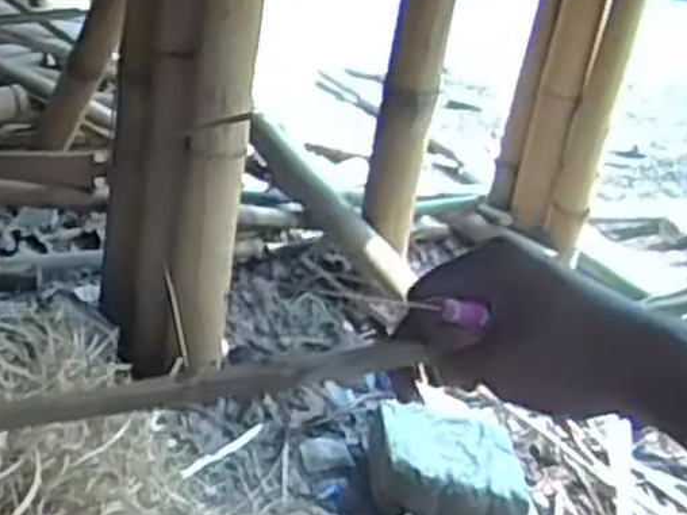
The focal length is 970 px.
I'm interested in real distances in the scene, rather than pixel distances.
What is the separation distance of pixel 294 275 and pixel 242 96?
64.5 cm

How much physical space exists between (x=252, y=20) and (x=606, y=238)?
1.737 m

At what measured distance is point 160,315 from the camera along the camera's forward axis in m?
1.483

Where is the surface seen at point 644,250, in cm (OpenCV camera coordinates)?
(80.4, -2.4, 276.7)

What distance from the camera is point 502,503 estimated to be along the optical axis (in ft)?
4.396

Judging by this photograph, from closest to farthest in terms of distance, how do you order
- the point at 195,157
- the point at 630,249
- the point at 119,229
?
the point at 195,157
the point at 119,229
the point at 630,249

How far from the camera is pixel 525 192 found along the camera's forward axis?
2.244 metres

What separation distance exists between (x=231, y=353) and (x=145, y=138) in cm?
39.1

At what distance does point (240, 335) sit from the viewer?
5.632ft

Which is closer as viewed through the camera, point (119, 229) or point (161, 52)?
point (161, 52)

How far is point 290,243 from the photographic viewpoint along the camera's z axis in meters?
2.156

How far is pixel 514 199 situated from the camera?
228.7 centimetres

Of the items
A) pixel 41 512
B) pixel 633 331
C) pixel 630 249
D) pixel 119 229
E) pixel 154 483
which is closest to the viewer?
pixel 633 331

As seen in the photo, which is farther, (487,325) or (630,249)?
(630,249)

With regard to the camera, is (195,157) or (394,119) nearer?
(195,157)

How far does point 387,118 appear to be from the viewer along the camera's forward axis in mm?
1856

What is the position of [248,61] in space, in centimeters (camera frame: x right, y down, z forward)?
(-13.1, -27.0, 131.8)

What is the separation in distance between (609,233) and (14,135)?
172.4cm

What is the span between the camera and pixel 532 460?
159.0 cm

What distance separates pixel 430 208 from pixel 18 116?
981mm

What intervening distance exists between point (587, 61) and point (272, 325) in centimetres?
87.1

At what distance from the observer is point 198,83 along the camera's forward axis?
133.9 cm

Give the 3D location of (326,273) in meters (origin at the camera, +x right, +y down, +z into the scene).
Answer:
(-0.035, 0.031, 1.907)
